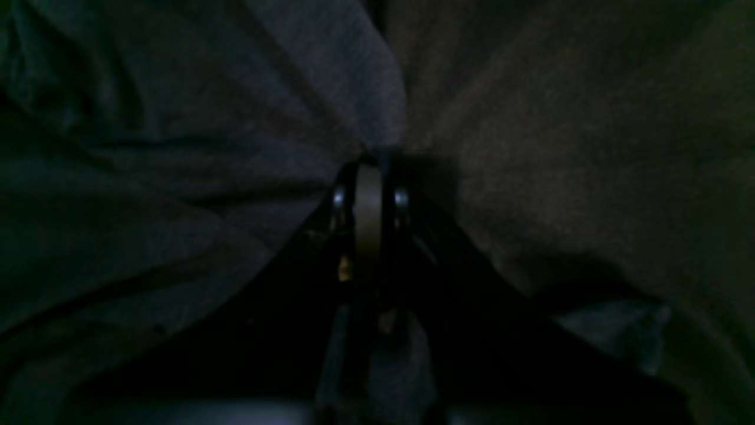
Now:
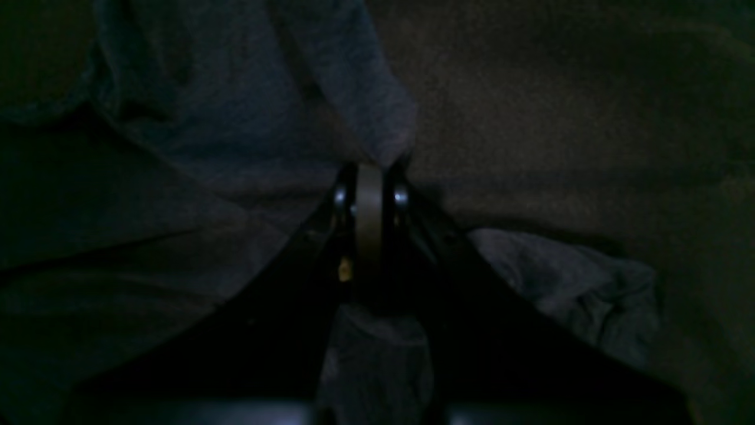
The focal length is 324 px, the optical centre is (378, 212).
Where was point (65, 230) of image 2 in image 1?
out of view
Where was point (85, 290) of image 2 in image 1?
out of view
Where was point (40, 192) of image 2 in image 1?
out of view
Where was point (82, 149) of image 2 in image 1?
out of view
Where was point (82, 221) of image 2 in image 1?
out of view
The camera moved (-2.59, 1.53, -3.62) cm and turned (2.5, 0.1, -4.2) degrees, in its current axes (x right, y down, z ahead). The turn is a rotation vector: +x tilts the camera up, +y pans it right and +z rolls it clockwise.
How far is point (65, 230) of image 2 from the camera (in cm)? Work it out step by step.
Same point in image 1: out of view, so can't triangulate
Estimated depth ≈ 13.3 cm
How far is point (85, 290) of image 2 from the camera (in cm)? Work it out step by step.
Same point in image 1: out of view, so can't triangulate
Estimated depth ≈ 13.5 cm
